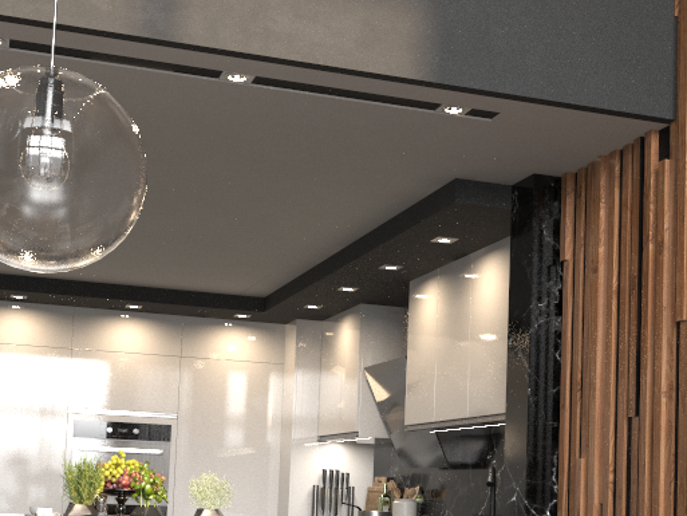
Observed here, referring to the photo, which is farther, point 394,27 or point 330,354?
point 330,354

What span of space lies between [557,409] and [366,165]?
4.00 feet

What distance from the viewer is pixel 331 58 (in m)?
3.66

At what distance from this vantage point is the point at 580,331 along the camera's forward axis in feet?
14.6

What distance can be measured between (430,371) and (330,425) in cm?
180

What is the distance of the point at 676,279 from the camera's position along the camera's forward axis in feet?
12.6

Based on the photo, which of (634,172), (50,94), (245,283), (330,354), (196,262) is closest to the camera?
(50,94)

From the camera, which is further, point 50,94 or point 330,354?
point 330,354

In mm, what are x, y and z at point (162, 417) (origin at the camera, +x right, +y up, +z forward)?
(-1243, -1095, 8002)

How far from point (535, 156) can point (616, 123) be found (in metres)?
0.47

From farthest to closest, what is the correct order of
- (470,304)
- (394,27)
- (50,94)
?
(470,304)
(394,27)
(50,94)

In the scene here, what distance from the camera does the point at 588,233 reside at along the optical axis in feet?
14.7

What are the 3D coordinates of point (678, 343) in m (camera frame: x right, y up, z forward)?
(1.10, -0.28, 3.83)

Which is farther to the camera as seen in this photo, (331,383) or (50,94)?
(331,383)

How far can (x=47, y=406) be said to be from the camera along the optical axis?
7.79 meters

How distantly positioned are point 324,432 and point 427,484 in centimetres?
102

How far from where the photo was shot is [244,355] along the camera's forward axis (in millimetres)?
8254

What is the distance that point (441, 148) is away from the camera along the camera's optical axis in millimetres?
4420

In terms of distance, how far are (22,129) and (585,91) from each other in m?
2.87

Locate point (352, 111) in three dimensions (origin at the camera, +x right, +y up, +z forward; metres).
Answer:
(0.03, 0.49, 4.06)

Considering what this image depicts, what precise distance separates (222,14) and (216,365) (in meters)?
4.86

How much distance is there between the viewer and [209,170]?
191 inches

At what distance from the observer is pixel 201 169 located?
4851mm
